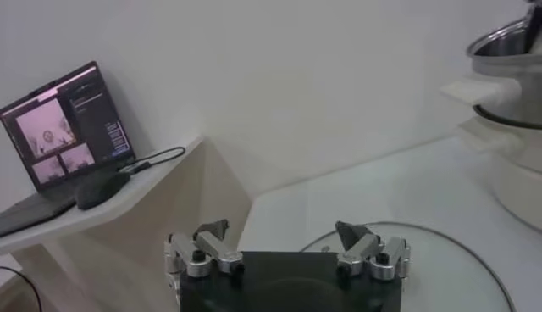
> Quick one: point (482, 127) or point (85, 220), which is farther out from the camera?
point (85, 220)
> Not the pixel distance, the real one: how far is point (467, 137) from point (85, 220)? Use cm. Digits only.
53.1
> Tell me the distance from the viewpoint to point (526, 170). Use cm. Digits only.
30.6
> Camera distance of point (310, 191)? Use cm. Digits only.
65.3
> Depth to point (422, 270), please. Use cm. Digits only.
35.2
> For this image, determine the depth of point (467, 137). Use cm. Digits only.
34.8
> 100 centimeters: is point (148, 175) farther than that from the camera? Answer yes or no.
no
